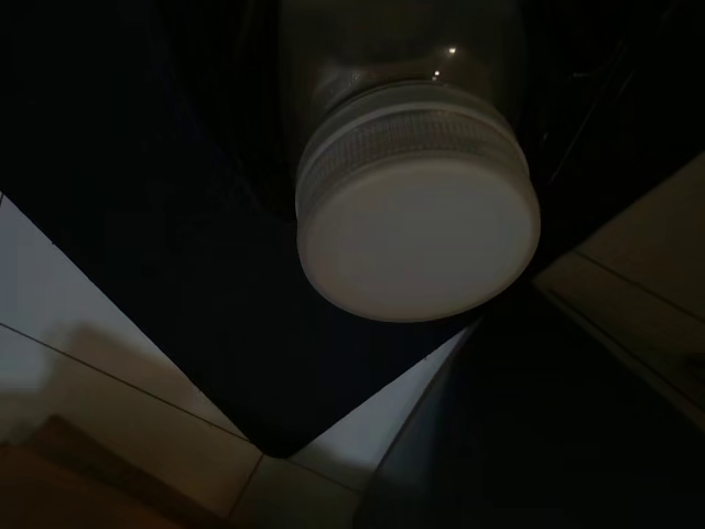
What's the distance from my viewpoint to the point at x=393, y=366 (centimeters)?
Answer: About 73.9 cm.
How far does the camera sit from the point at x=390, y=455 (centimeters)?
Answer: About 75.9 cm.
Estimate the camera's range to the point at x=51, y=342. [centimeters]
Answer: About 77.1 cm.
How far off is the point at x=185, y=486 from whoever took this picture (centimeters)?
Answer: About 82.1 cm.
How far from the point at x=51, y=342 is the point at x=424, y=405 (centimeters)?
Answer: About 66.6 cm.
